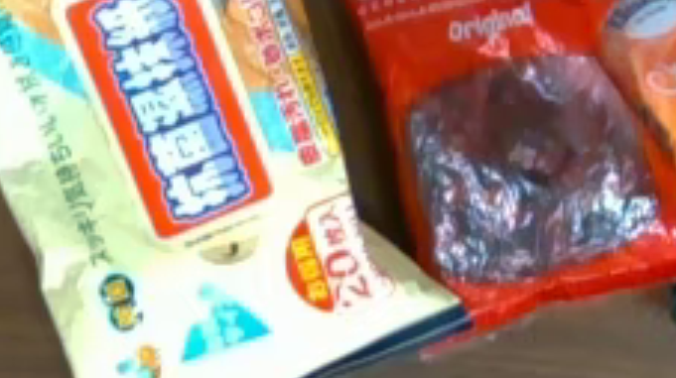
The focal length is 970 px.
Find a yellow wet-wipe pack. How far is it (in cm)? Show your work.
Position in the image: (227, 290)
Edge pixels: (8, 199), (316, 72)
Size in the image = √((316 − 8)² + (199 − 72)²) = 333 px
Actual size ≈ 11.2 cm
Depth = focal length × actual size / size in the image = 970 × 11.2 / 333 = 32.6 cm
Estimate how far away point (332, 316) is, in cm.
32.9
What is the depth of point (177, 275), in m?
0.33
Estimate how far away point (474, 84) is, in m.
0.33
